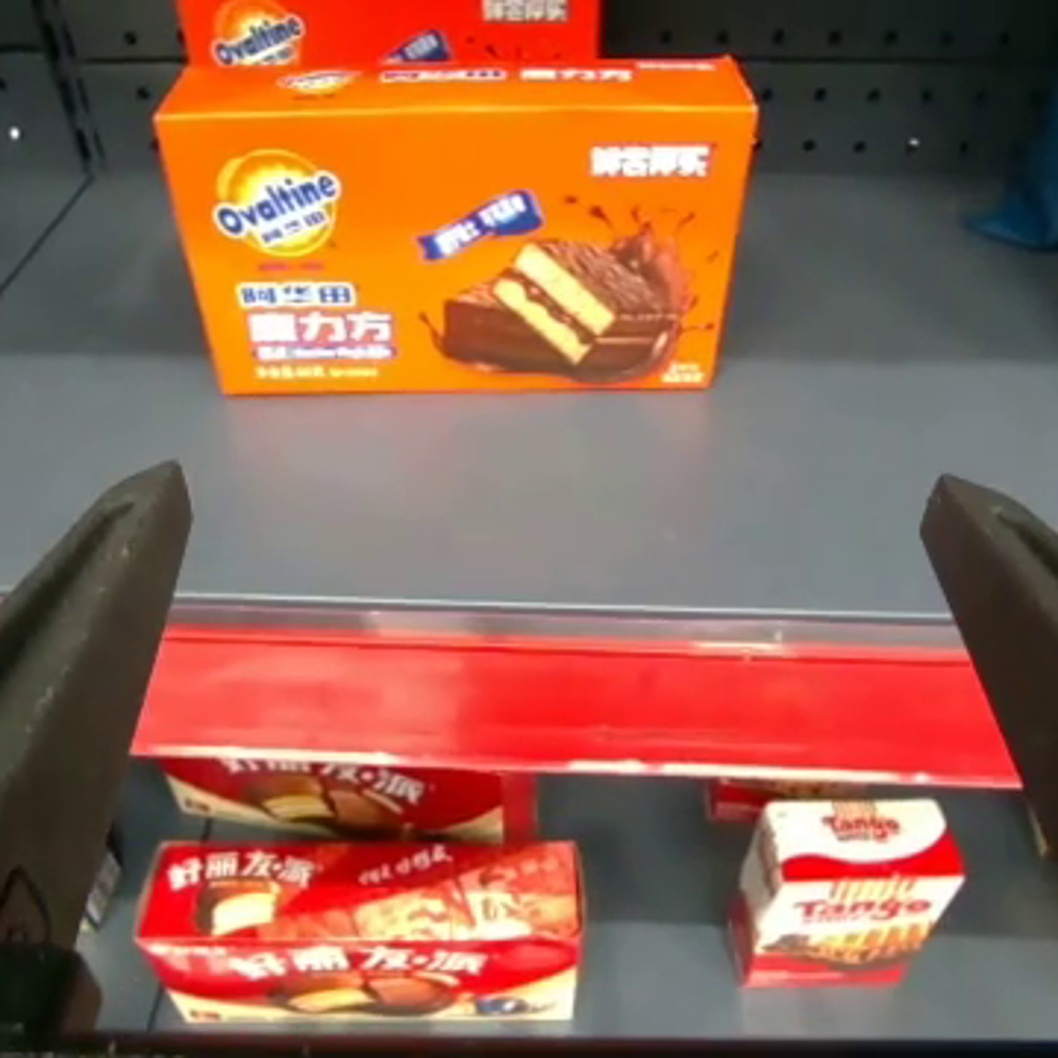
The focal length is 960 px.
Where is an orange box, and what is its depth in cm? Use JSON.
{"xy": [462, 221], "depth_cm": 28.5}
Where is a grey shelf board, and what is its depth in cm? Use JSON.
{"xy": [724, 501], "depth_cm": 28.7}
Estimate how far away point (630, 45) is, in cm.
42.5
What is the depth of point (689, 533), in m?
0.278
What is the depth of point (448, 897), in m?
0.497
